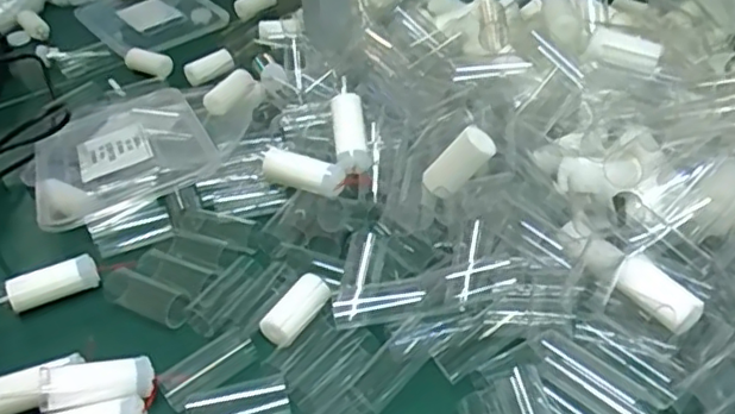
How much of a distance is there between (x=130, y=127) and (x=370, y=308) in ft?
0.878

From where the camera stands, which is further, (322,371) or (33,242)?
(33,242)

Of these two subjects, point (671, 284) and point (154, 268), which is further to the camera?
point (154, 268)

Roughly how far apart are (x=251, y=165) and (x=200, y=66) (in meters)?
0.187

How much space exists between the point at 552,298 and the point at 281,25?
387mm

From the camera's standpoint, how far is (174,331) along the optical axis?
1.264 feet

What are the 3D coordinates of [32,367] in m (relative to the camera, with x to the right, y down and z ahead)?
(-0.172, 0.082, 0.354)

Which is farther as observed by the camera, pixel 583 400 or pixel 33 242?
pixel 33 242

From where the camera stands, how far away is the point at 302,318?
0.376 meters

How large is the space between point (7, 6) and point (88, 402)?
0.559 metres

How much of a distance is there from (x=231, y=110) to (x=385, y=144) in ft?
0.430

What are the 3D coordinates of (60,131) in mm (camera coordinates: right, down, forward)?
(-240, -59, 536)

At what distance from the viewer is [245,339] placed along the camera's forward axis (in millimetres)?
370

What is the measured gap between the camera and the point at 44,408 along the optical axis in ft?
1.081

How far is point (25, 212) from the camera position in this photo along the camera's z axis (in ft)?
1.611

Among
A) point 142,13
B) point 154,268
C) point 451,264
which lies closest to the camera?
point 451,264

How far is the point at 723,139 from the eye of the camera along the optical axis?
1.250ft

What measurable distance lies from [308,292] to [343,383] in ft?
0.209

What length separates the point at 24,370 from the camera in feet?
1.149

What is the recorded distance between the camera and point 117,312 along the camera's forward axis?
0.405 metres

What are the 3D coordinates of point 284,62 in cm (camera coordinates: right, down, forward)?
(-6.8, -12.0, 56.9)

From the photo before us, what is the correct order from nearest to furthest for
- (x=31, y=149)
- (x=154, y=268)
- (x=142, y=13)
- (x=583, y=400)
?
(x=583, y=400) < (x=154, y=268) < (x=31, y=149) < (x=142, y=13)

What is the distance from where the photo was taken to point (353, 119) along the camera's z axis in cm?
43.9
